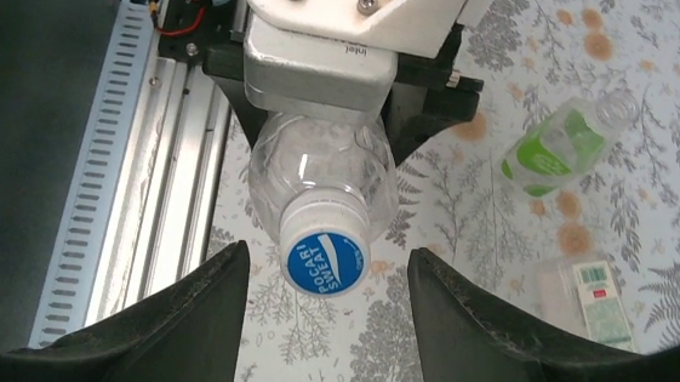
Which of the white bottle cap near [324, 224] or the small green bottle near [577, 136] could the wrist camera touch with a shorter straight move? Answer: the white bottle cap
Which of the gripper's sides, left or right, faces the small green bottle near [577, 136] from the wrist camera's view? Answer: right
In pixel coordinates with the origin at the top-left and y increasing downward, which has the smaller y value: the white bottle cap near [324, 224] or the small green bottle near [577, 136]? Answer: the small green bottle
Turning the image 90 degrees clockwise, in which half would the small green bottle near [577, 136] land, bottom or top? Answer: bottom
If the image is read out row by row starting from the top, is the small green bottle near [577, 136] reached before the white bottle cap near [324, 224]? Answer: yes
